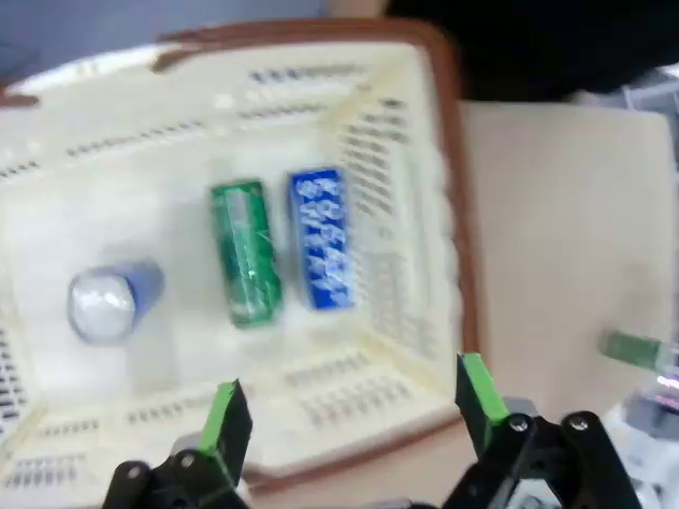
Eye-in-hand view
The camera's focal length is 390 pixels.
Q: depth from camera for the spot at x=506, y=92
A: The camera is 46.1 centimetres from the spot at x=506, y=92.
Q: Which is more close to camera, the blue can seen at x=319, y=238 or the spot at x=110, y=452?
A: The spot at x=110, y=452.
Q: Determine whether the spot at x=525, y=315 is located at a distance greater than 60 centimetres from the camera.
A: No
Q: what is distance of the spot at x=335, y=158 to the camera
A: 38.5 centimetres or so.
